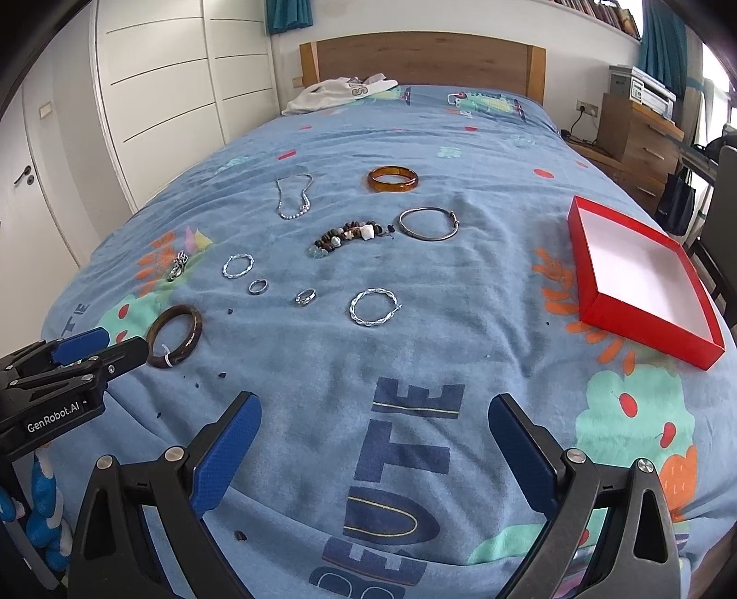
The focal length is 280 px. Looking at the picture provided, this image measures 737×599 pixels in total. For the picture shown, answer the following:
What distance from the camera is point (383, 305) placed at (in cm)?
23.4

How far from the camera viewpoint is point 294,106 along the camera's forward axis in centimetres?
116.8

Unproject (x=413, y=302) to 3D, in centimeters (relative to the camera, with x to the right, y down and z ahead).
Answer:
(3.2, -0.9, 23.1)

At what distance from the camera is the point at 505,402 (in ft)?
0.31

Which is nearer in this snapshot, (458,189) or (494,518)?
(494,518)

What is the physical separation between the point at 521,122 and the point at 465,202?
104.7 cm

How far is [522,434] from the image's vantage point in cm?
7.7

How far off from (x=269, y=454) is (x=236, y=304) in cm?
15.1

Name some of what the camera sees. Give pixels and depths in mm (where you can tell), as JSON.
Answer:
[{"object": "red box", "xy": [640, 277]}, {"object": "dark brown bangle", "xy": [175, 337]}, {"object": "bedspread", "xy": [415, 360], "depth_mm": 198}]

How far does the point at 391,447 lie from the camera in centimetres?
16.5

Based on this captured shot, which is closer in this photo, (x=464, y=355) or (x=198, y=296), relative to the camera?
(x=464, y=355)

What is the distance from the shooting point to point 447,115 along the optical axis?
0.86 meters

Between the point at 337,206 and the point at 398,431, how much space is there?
28.5 centimetres

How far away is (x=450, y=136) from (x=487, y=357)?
2.165ft

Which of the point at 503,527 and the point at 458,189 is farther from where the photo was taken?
the point at 458,189

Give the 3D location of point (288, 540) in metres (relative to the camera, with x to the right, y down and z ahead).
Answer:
(-0.053, 0.137, 0.126)

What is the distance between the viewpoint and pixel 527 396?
17.1cm

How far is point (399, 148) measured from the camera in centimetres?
52.1
